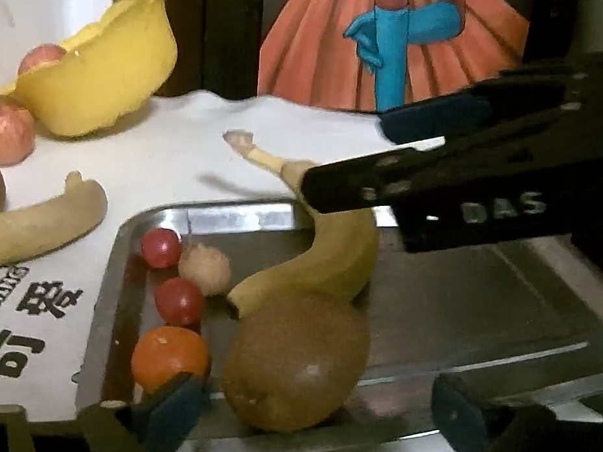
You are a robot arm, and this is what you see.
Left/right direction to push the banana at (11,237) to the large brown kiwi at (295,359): right.
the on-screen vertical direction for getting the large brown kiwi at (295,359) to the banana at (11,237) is up
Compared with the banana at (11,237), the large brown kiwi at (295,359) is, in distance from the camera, closer.
